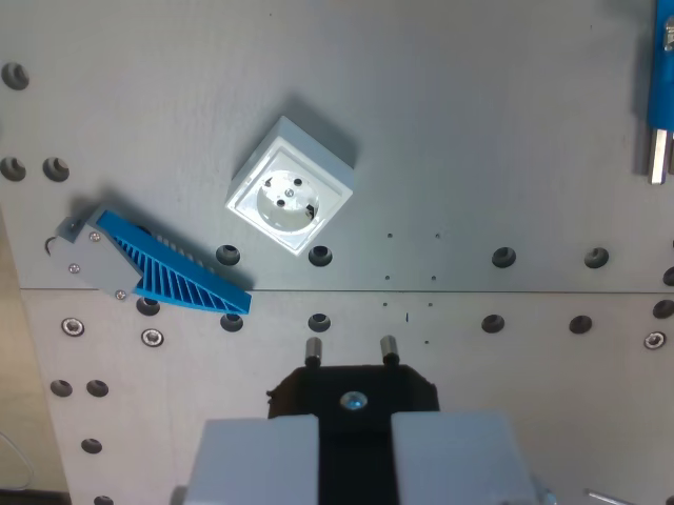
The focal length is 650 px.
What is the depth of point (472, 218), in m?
0.474
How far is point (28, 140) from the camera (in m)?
0.441
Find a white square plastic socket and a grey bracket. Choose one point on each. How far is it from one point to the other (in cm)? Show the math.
White square plastic socket: pixel (293, 184), depth: about 42.2 cm
Grey bracket: pixel (82, 249), depth: about 43.5 cm
Offset in the image plane: about 14.7 cm
Depth offset = 43.5 - 42.2 = 1.3 cm
Total distance = sqrt(offset in the image plane^2 + depth offset^2) = sqrt(14.7^2 + 1.3^2) = 14.8 cm
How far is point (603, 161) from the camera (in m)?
0.455
